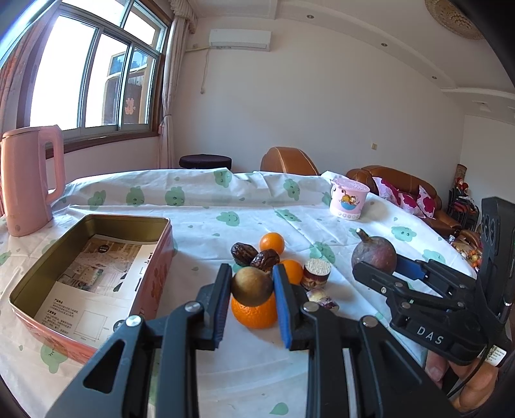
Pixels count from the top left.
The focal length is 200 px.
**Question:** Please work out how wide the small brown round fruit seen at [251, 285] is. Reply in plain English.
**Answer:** To grasp the small brown round fruit seen at [251, 285], the gripper must open about 0.9 inches.

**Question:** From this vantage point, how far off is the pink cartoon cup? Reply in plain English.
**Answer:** The image puts the pink cartoon cup at a depth of 16.6 inches.

